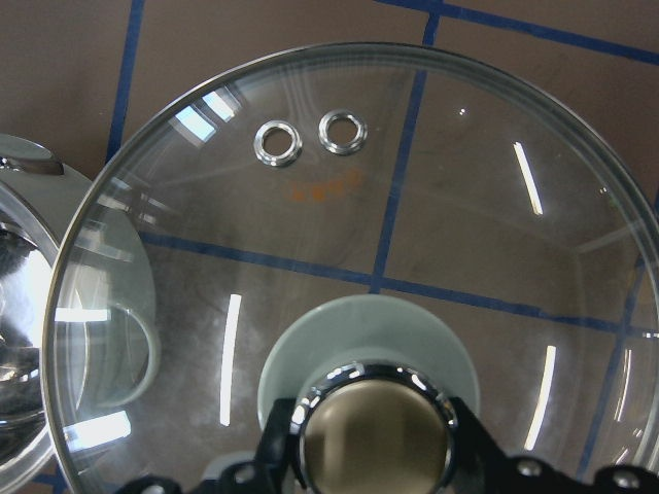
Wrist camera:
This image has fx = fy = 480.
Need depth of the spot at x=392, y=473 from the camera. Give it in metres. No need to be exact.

It's 0.12 metres away.

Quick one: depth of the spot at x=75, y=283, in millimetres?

Roughly 192 millimetres.

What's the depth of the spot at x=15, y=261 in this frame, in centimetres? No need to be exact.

Maybe 36 centimetres.

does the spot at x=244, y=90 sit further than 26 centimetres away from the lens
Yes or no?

no

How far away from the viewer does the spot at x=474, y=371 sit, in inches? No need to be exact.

Roughly 6 inches.

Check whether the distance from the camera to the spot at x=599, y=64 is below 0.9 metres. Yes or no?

yes

